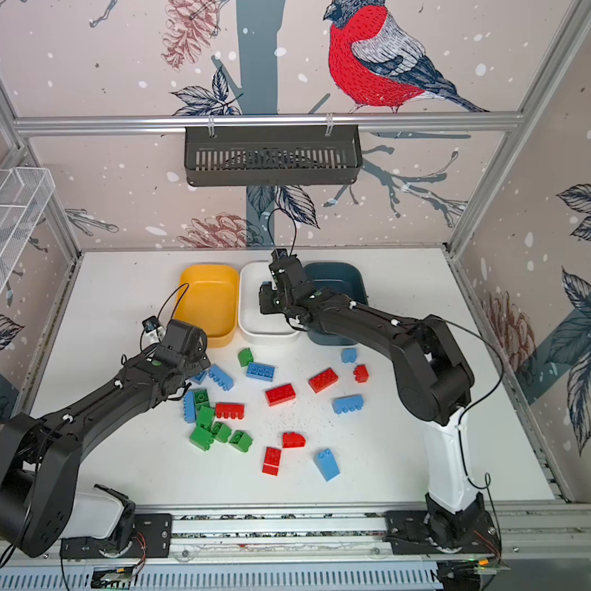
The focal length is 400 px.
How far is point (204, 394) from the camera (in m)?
0.89
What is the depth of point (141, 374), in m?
0.62
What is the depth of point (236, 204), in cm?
115.2
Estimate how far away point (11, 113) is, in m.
0.92
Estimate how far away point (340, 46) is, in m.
0.85
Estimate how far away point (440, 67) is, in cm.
87.9
